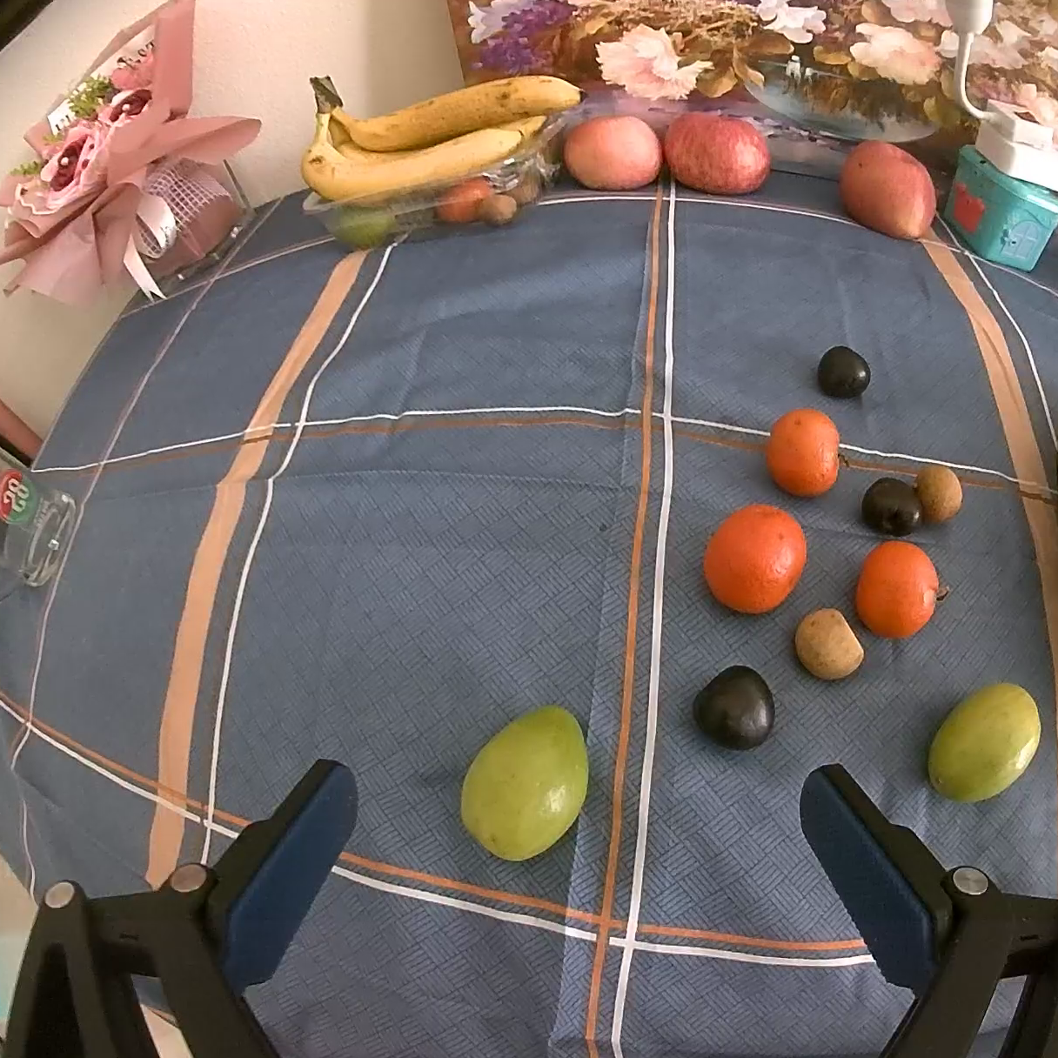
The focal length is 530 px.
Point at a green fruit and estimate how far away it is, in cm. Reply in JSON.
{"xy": [526, 783], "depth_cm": 15.3}
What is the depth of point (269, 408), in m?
0.264
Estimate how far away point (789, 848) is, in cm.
16.0
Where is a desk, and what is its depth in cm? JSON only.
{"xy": [409, 535], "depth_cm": 22.1}
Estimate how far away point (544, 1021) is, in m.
0.147
